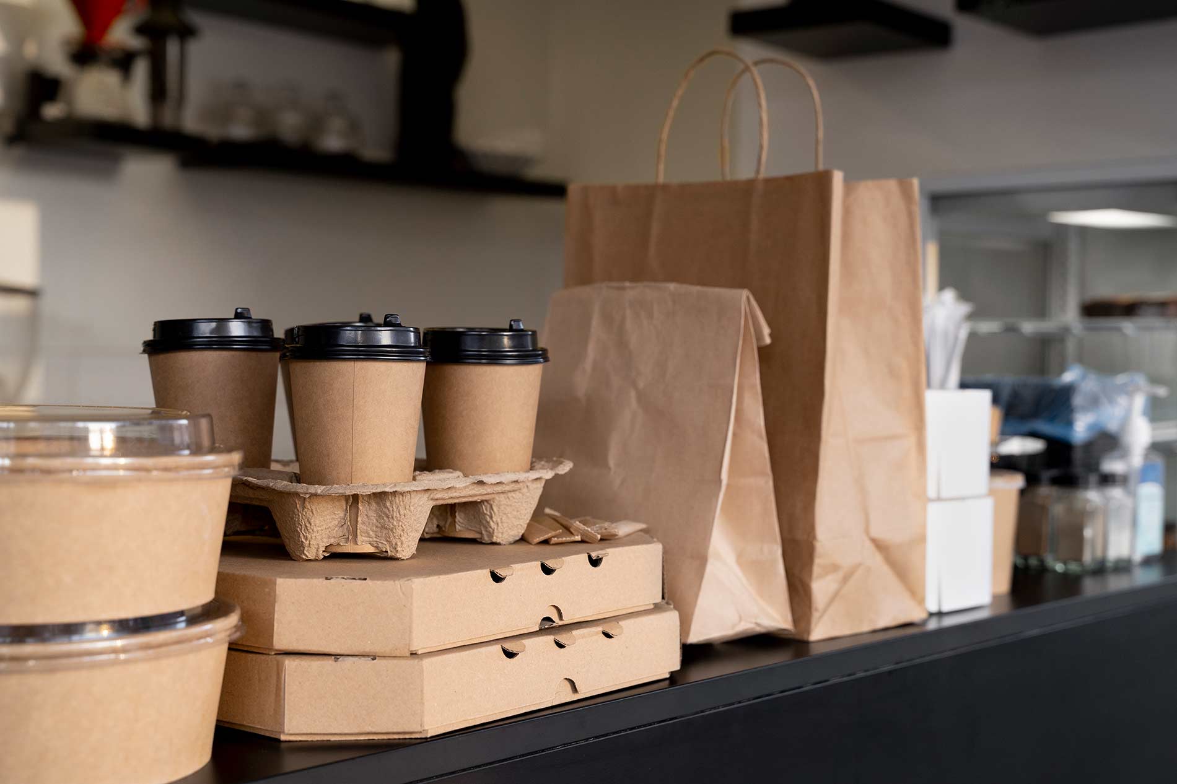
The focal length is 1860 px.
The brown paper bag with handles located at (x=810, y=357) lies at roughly 148 cm from the camera.
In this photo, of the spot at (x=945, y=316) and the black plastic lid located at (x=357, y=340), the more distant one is the spot at (x=945, y=316).
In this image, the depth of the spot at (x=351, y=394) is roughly 121 cm.
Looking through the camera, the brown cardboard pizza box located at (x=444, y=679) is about 118 cm away.
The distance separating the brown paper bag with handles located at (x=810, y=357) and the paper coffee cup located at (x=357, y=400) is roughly 42 cm.
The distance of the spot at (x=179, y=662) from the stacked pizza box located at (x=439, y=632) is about 18 cm.
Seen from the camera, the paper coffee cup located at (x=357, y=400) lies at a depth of 121 cm.
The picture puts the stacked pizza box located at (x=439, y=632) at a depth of 118 cm.
